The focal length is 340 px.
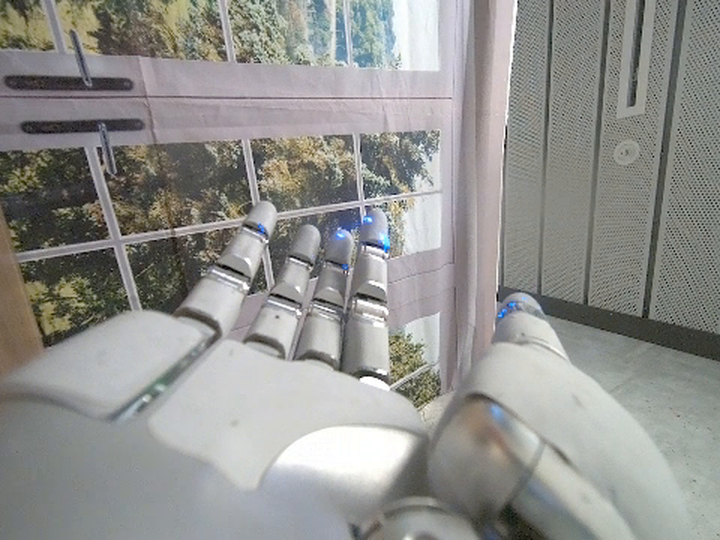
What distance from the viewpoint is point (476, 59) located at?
698 millimetres

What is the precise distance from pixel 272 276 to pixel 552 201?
121.3cm

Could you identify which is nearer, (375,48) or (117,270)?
(117,270)

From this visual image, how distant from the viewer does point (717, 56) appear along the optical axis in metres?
0.908

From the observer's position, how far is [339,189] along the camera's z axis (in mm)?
623

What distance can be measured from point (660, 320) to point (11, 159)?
158.8 centimetres

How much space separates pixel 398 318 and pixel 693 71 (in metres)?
1.079

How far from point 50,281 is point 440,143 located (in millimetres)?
679

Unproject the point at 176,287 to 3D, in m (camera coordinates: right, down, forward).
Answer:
(-0.279, 0.025, 0.517)

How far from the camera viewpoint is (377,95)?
62.3cm

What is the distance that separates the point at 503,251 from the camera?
5.127 ft

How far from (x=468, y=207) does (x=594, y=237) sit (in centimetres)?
77.8

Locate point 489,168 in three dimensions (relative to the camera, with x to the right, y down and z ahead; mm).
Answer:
(290, -208, 751)

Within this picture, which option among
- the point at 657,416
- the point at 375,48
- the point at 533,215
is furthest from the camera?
the point at 533,215

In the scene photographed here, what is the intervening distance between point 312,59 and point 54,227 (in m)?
0.429

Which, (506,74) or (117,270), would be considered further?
(506,74)

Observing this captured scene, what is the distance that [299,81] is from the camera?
1.826ft

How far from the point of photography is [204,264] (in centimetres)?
53.1

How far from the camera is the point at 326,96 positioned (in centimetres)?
58.0

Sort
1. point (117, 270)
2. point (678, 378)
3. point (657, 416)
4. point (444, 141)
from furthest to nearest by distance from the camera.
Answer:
point (678, 378) → point (657, 416) → point (444, 141) → point (117, 270)

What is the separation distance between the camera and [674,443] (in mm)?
694

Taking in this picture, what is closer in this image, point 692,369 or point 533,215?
point 692,369

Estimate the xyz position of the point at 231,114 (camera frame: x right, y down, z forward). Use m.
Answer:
(-0.193, -0.215, 0.517)
